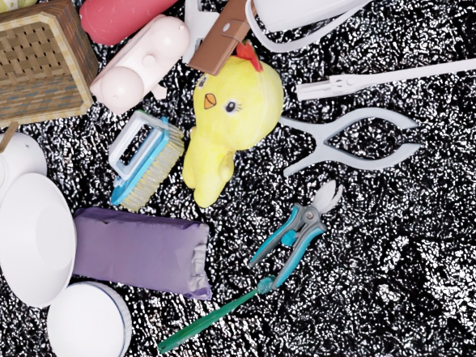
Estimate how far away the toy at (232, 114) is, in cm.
90.4
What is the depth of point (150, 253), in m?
0.941
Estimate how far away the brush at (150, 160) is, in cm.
96.3
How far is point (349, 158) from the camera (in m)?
0.862
